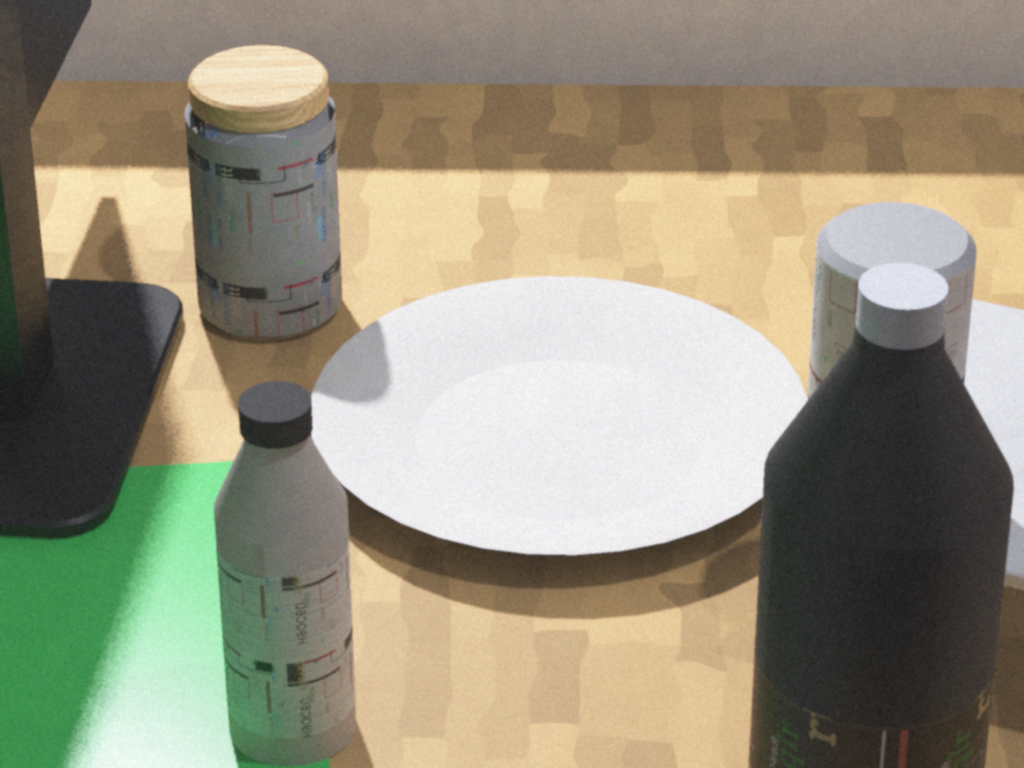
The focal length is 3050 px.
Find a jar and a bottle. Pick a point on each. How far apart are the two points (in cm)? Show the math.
Jar: pixel (264, 192), depth ≈ 152.8 cm
Bottle: pixel (284, 586), depth ≈ 124.6 cm
Offset in the image plane ≈ 18.1 cm
Depth offset = 152.8 − 124.6 = 28.2 cm
Total distance = √(offset in the image plane² + depth offset²) = √(18.1² + 28.2²) = 33.5 cm
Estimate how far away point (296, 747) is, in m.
1.293
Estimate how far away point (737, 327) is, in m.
1.551
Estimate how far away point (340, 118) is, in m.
1.785
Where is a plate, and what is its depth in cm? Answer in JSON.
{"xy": [555, 414], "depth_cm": 151.7}
